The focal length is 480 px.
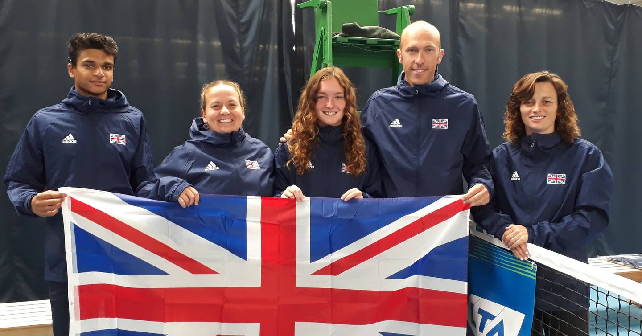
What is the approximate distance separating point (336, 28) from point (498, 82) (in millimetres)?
2275

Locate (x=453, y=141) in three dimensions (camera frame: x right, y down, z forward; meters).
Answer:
(0.70, -0.14, 2.54)

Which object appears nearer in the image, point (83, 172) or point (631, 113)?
point (83, 172)

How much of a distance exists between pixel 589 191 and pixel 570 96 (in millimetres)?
3823

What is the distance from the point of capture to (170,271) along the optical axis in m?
2.30

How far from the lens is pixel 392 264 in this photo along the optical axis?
2.37m

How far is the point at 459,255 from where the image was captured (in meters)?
2.35

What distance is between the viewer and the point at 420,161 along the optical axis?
2.52 meters

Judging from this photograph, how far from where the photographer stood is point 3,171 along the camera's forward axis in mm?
3795

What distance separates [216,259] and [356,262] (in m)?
0.68

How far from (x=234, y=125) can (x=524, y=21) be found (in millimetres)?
4179

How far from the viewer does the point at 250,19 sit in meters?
4.38

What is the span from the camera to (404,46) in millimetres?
2635

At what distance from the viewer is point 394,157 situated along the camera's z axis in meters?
2.53

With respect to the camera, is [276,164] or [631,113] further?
[631,113]

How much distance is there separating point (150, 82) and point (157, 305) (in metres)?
2.41

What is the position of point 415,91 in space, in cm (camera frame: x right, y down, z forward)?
(51, -41, 259)

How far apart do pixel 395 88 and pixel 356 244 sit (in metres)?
0.92

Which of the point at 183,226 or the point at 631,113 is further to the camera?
the point at 631,113

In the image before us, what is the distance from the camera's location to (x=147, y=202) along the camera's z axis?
2.33 m

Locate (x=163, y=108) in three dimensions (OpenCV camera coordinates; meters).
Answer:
(-1.37, -0.52, 4.16)
